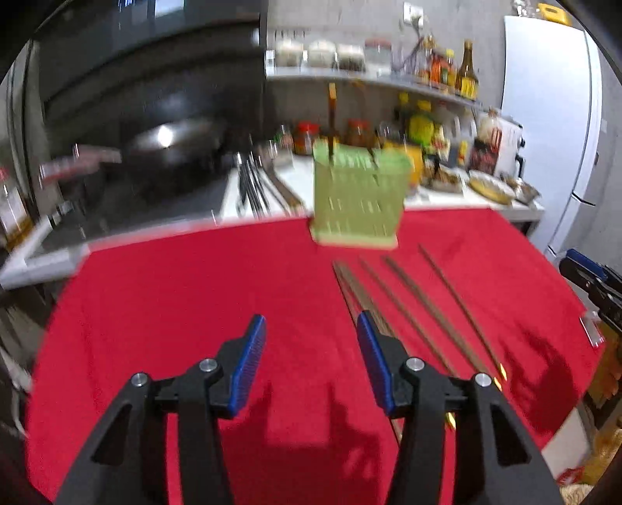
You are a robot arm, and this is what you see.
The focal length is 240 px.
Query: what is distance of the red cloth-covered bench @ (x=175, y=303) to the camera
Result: 270 millimeters
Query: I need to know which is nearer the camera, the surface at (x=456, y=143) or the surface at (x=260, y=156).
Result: the surface at (x=260, y=156)
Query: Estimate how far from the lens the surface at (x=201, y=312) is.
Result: 263 millimeters
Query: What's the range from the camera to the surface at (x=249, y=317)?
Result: 263 millimeters
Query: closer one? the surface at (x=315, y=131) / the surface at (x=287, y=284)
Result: the surface at (x=287, y=284)
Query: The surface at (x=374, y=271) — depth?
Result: 326 millimeters
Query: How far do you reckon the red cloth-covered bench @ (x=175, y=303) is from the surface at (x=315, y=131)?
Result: 648 millimeters
